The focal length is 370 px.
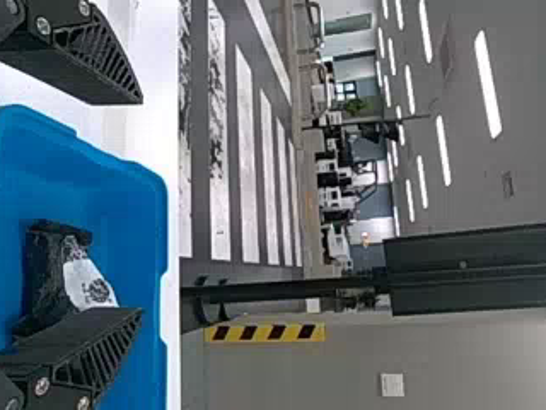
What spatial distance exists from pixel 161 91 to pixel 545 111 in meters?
3.641

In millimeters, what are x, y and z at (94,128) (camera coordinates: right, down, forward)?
(-225, -96, 468)

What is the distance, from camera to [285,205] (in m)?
5.569

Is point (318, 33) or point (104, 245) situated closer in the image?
point (104, 245)

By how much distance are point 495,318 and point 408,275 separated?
1056 millimetres

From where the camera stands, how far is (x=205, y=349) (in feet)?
7.971

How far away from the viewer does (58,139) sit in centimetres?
32.2

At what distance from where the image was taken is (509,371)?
2.013 m

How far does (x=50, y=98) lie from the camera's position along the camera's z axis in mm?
404

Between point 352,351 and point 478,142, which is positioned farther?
point 478,142

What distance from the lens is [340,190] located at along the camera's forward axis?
930.1 centimetres

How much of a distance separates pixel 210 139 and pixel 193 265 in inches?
40.65

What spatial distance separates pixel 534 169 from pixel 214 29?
3.226 m

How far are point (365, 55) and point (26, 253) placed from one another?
29.251 ft

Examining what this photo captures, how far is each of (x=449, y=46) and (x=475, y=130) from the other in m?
1.589

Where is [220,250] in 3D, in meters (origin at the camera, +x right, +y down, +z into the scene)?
(-0.409, 0.357, 2.925)

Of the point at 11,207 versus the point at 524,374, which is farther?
the point at 524,374

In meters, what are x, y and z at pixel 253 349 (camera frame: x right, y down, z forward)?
(-0.126, 0.922, 2.368)

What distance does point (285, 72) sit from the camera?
6899mm

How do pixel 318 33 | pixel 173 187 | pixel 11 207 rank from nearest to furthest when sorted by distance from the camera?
pixel 11 207 → pixel 173 187 → pixel 318 33

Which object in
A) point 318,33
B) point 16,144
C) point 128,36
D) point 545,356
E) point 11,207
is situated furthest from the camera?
point 318,33

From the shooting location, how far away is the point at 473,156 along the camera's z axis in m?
5.094

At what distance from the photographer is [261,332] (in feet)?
7.790
